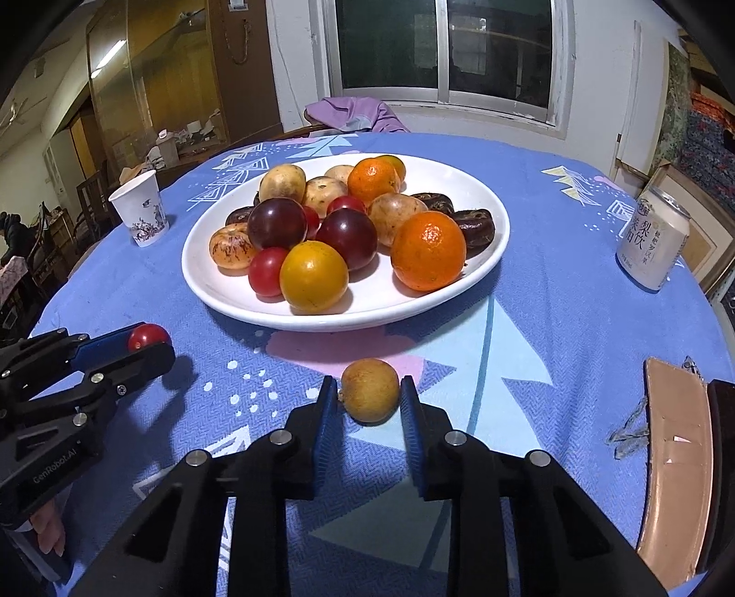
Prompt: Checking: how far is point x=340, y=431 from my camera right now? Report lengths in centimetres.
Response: It's 12.6 centimetres away.

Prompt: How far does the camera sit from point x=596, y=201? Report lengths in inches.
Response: It's about 11.0 inches away.

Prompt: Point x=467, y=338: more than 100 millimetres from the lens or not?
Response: yes

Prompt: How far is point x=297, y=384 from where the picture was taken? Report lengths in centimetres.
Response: 14.3 centimetres from the camera.

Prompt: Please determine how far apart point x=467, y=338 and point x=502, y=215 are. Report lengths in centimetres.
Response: Best guess: 9.8 centimetres.

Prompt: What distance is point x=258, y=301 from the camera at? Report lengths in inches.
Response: Around 6.7 inches.

